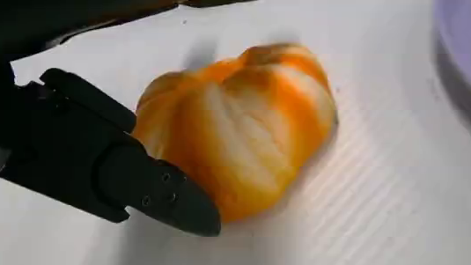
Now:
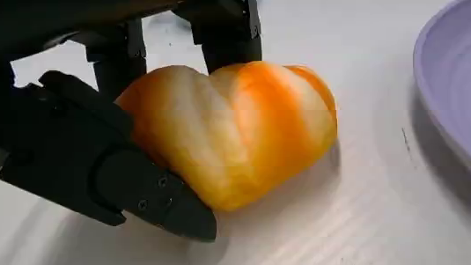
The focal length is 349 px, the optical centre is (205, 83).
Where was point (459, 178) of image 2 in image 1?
out of view
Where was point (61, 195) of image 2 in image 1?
on the gripper
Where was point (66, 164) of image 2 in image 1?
on the gripper
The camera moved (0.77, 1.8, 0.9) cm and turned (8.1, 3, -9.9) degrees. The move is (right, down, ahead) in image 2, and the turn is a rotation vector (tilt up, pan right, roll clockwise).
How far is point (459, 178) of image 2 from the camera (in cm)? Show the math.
In image 1: out of view, so can't triangulate
Estimated depth: about 13.1 cm
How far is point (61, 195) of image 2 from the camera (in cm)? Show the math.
In image 1: it moves with the camera, so can't triangulate
Estimated depth: about 8.4 cm
